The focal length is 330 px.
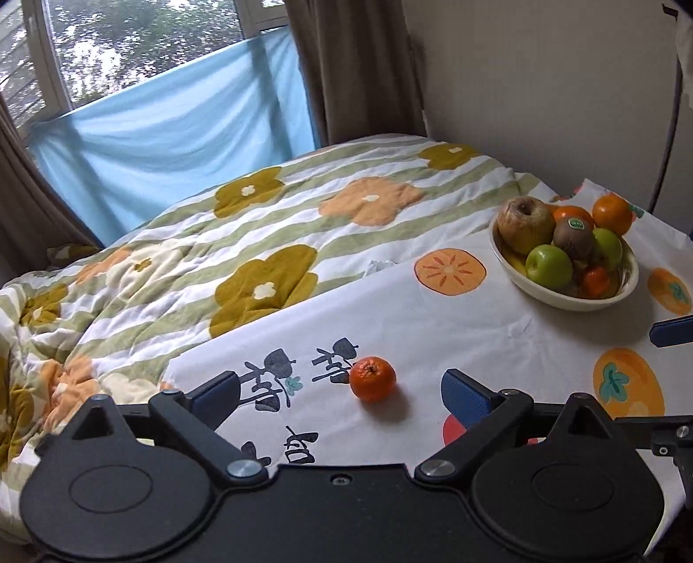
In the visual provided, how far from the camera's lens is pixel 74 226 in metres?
1.127

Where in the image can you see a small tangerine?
(373,378)

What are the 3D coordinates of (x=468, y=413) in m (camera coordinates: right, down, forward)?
(0.045, 0.048, 0.107)

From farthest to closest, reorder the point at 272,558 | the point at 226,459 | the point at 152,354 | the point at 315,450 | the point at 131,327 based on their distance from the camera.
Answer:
the point at 131,327, the point at 152,354, the point at 315,450, the point at 226,459, the point at 272,558

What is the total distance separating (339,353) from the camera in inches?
12.33

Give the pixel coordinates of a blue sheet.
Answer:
[170, 139]

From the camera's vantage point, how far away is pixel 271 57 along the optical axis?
1.230 metres

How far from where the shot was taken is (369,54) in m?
1.237

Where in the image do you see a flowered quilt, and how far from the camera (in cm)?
(267, 223), 91.5 cm

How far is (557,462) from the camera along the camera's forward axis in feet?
0.177

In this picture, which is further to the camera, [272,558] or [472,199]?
[472,199]

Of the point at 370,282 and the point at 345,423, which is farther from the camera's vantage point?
the point at 370,282

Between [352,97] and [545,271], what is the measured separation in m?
1.341

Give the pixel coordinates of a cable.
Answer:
(669,139)

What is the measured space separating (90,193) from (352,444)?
1.603m

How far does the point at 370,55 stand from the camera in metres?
1.243

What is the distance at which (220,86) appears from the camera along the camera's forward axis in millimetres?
1214

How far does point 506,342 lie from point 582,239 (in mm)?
143

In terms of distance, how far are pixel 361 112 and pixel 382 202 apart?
76.3 centimetres

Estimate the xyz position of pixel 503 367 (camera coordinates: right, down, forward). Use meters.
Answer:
(0.142, 0.076, 0.266)

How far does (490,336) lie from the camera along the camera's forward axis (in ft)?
0.965
